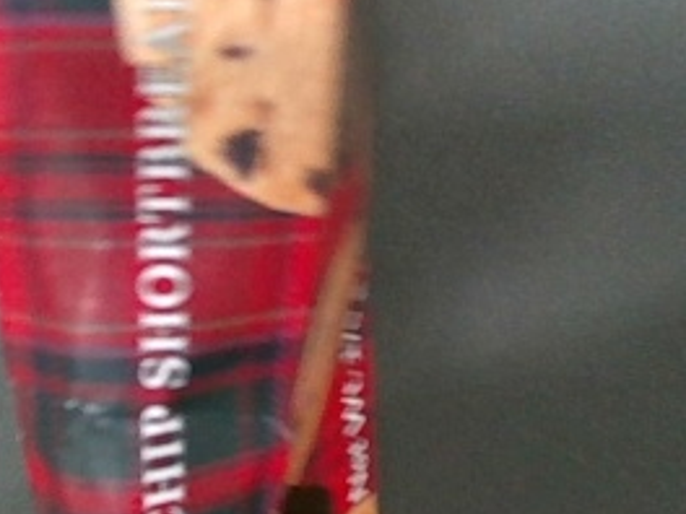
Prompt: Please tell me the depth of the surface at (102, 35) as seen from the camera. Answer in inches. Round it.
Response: approximately 4in

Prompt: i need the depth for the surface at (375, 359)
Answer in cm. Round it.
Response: approximately 19cm

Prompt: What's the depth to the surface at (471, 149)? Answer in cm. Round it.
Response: approximately 19cm

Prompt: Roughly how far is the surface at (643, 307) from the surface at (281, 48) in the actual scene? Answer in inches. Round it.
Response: approximately 5in

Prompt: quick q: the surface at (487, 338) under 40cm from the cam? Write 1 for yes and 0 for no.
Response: 1

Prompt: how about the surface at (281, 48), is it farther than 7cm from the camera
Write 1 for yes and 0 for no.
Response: 1

